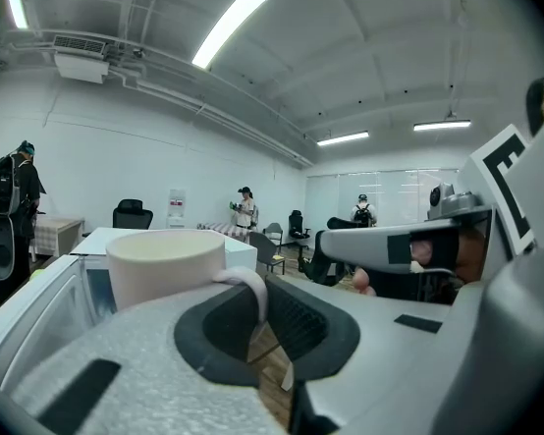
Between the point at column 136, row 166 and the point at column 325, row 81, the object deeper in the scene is the point at column 325, row 81.
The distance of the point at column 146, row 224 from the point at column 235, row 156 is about 2.29 meters.
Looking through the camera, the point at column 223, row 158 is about 2.82 meters away.
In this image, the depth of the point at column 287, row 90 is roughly 2.43 meters.
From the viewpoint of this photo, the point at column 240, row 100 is 2.49 meters away.
